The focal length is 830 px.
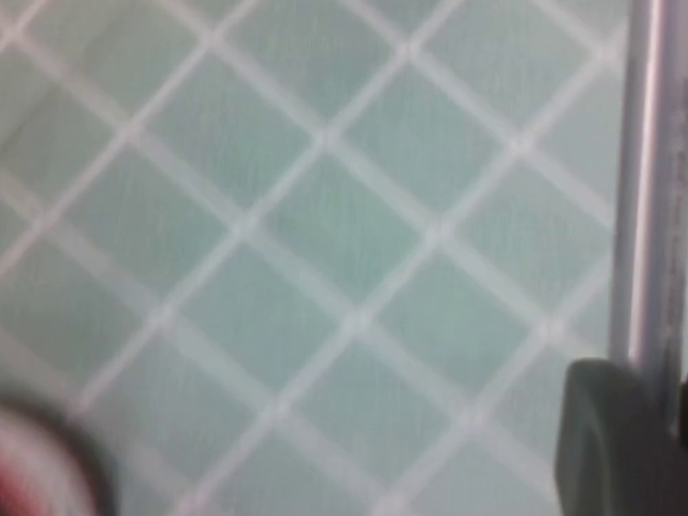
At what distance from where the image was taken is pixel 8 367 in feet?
0.90

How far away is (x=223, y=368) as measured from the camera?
0.28 meters

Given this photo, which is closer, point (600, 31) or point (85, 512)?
point (85, 512)

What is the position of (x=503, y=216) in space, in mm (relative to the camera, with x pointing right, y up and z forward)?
(54, 14, 286)

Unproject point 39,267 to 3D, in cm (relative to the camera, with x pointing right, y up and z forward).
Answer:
(-10.1, -0.3, 27.6)

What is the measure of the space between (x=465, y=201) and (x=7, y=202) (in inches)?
6.02

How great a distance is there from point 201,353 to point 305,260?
0.05 m

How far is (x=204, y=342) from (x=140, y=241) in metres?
0.04

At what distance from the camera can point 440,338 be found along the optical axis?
28.3cm

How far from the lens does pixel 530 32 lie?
0.29 m

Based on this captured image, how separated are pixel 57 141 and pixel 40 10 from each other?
0.146 feet

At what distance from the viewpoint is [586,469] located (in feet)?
0.33

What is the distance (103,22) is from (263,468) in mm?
159

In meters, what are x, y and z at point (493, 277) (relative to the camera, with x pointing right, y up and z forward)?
(0.051, -0.007, 0.285)

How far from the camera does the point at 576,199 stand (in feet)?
0.94

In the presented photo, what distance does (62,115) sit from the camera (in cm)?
27.8

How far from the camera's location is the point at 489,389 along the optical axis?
0.927 ft

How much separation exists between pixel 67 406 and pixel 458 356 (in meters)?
0.13

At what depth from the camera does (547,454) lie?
283mm
